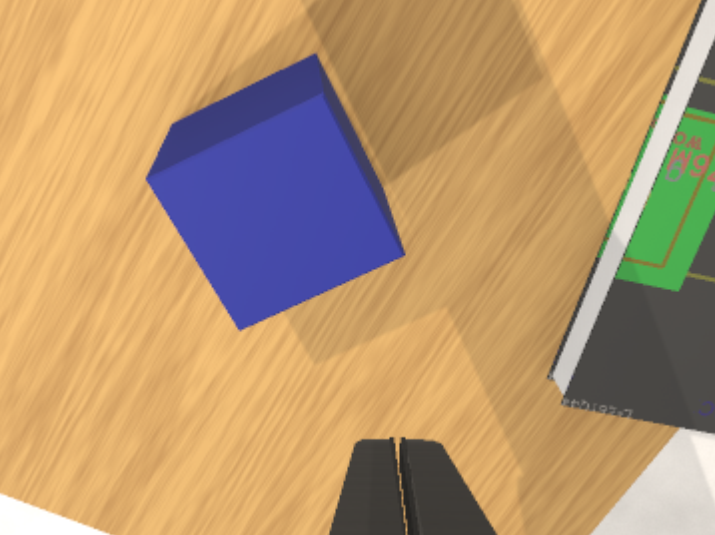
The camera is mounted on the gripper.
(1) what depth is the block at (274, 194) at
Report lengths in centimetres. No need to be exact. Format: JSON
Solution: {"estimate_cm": 21}
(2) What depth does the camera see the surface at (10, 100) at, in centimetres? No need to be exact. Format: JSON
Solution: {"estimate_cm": 25}
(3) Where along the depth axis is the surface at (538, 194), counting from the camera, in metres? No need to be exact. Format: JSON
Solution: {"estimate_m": 0.28}
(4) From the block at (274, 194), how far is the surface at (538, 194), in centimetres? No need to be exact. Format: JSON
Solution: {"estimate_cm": 11}
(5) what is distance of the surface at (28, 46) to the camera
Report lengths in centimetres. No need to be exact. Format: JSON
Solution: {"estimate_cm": 24}
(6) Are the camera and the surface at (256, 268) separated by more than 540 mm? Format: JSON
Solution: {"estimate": false}
